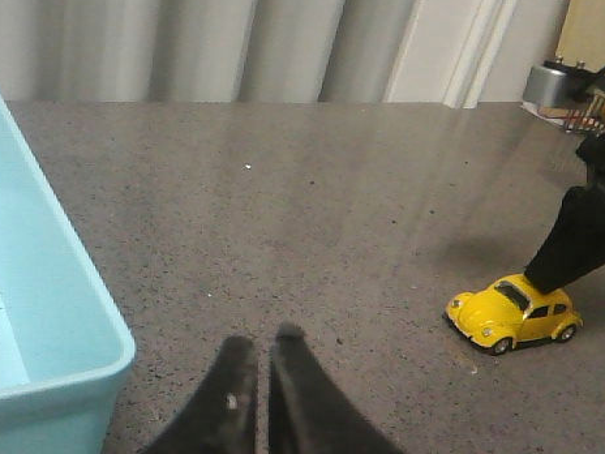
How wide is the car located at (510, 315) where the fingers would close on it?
48 millimetres
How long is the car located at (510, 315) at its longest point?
83 millimetres
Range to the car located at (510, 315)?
445 millimetres
